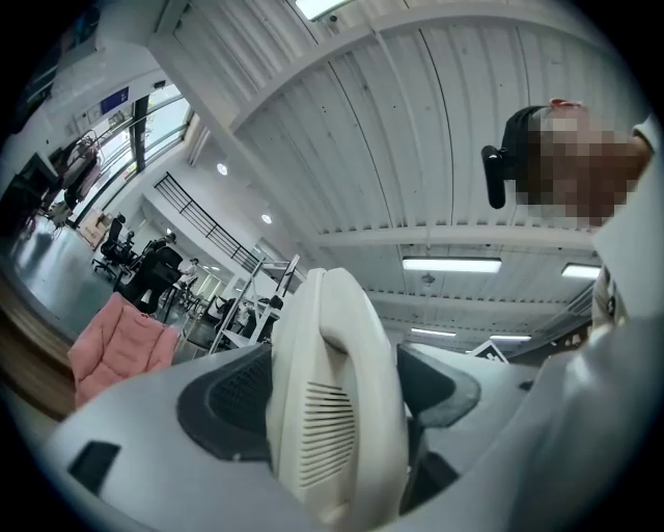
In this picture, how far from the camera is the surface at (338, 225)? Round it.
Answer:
About 91 in from the camera.
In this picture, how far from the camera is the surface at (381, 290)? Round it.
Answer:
About 140 in from the camera.
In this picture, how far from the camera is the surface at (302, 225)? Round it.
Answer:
About 89 in from the camera.
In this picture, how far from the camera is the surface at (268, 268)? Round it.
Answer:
About 70 in from the camera.
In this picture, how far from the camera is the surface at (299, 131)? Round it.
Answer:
About 51 in from the camera.
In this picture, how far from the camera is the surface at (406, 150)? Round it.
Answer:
About 45 in from the camera.
